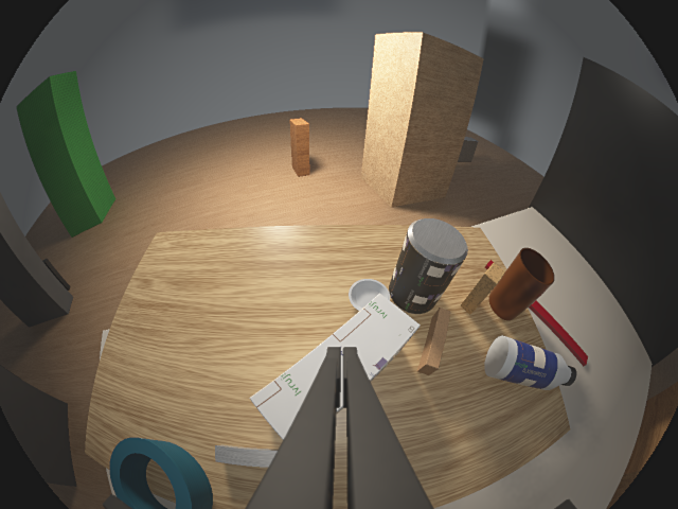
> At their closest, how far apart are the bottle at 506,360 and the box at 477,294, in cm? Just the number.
5.3
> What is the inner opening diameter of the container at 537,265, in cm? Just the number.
6.4
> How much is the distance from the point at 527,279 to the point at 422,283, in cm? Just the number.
15.2
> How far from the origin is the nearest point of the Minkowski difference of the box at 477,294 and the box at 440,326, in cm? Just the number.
4.5
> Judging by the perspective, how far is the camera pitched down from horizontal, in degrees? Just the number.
46
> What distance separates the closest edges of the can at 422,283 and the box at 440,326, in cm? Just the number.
0.9
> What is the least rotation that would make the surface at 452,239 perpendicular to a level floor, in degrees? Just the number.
90
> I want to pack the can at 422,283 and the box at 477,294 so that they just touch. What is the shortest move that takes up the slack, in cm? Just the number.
4.0
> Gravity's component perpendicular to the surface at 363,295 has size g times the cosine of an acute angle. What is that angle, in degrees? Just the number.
2
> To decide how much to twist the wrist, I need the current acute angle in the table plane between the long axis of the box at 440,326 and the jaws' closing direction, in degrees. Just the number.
65
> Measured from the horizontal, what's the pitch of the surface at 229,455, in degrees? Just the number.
0
